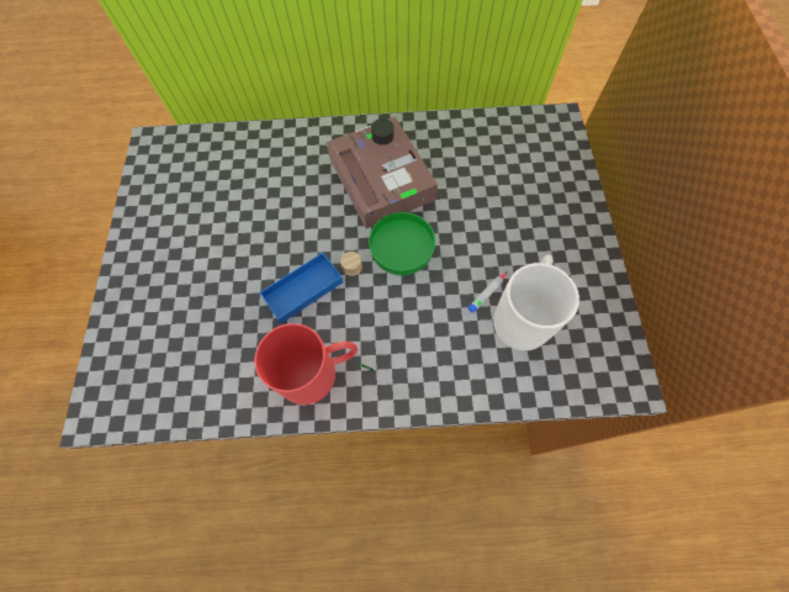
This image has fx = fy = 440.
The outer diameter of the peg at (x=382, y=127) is 4.1 cm.
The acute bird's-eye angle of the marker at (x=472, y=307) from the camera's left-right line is 46 deg.
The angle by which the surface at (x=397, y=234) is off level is 0 deg.
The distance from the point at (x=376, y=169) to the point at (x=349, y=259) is 17.4 cm.
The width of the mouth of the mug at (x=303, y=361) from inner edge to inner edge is 8.9 cm.
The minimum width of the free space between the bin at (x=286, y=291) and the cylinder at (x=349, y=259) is 1.1 cm.
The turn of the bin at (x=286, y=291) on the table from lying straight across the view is 37 deg.
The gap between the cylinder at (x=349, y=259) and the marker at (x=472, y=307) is 19.1 cm.
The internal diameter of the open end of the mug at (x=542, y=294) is 9.1 cm.
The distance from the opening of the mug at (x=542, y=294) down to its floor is 11.0 cm.
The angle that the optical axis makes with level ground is 67 deg.
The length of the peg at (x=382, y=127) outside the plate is 2.3 cm.
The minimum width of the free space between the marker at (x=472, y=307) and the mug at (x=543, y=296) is 2.1 cm.
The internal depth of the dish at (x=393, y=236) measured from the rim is 1.8 cm.
